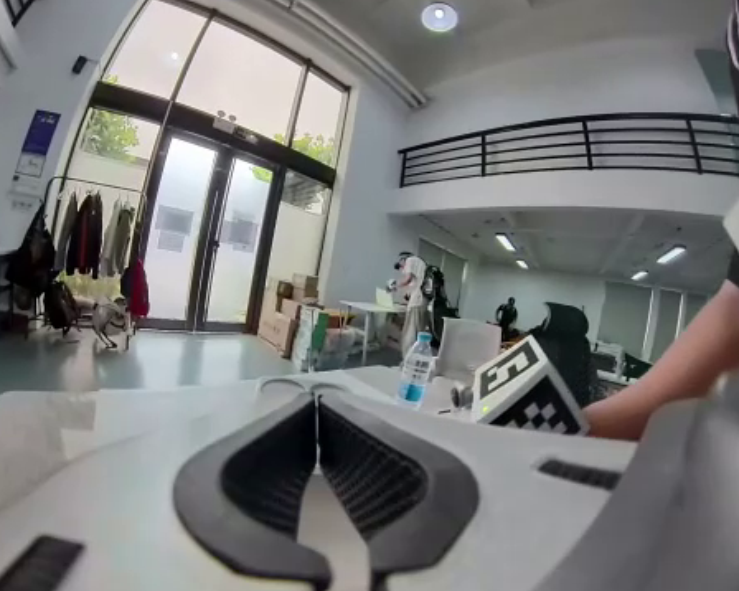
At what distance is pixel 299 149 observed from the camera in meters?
3.29

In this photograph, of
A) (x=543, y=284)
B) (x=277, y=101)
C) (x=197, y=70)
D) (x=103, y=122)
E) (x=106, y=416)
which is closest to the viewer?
(x=106, y=416)

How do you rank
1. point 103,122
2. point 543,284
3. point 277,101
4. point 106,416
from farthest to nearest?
point 543,284 > point 277,101 > point 103,122 > point 106,416

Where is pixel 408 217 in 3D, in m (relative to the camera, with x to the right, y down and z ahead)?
(0.850, -1.638, 5.145)

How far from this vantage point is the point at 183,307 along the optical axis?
2.45 m

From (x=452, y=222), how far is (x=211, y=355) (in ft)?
16.78

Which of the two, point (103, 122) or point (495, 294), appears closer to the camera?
point (103, 122)

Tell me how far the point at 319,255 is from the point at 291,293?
1.09 meters

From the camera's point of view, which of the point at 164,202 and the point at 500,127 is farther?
the point at 500,127

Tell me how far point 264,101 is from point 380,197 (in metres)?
2.55

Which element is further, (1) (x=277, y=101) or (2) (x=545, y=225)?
(2) (x=545, y=225)

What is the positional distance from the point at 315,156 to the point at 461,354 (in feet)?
11.45

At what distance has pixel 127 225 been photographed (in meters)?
1.44

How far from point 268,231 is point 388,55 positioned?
4.34 metres

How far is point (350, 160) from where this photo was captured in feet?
12.23

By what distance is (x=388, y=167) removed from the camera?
4452 mm

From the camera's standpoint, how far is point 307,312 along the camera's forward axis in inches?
103.45

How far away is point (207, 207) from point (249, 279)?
1114mm

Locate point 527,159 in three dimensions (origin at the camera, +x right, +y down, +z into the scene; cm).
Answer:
(241.3, -192.0, 319.2)

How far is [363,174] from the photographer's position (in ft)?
13.14

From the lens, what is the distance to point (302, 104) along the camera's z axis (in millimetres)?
3156

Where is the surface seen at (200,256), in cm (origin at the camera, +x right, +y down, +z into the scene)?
(-200.8, -44.7, 249.8)

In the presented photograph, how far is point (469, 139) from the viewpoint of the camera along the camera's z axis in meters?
3.74
